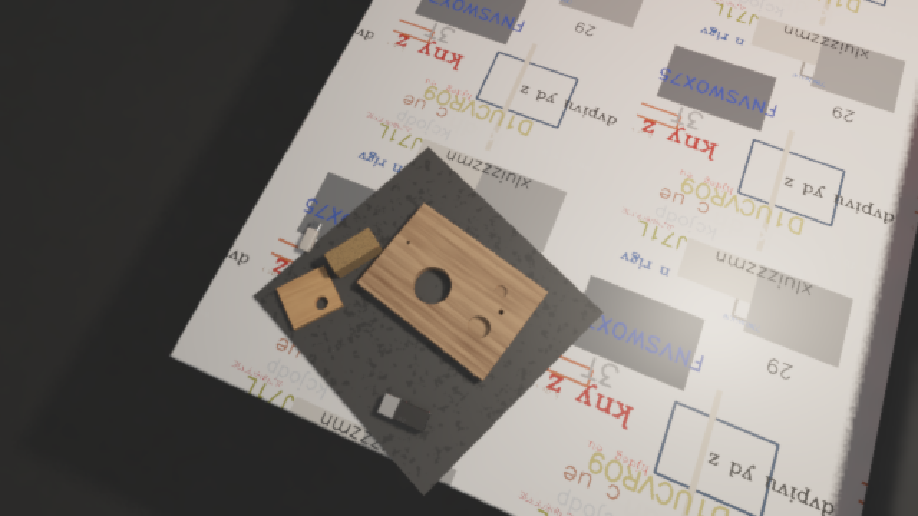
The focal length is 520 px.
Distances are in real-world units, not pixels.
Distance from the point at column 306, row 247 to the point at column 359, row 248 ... 7 centimeters
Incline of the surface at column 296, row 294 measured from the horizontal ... 0°
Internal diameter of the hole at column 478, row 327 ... 3 centimeters
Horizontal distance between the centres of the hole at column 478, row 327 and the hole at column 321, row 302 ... 19 centimeters
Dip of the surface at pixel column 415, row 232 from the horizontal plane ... 1°
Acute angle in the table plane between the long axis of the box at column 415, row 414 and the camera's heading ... 63°
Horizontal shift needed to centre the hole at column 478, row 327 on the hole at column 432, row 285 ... 8 centimeters
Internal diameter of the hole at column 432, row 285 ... 5 centimeters
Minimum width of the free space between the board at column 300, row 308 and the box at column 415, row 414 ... 12 centimeters
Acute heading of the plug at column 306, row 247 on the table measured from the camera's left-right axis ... 68°
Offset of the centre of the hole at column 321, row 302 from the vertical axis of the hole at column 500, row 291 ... 22 centimeters
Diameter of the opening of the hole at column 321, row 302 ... 2 centimeters
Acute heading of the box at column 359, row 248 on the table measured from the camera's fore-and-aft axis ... 60°
